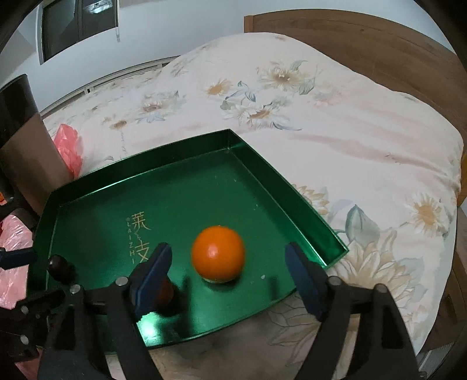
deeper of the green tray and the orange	The green tray
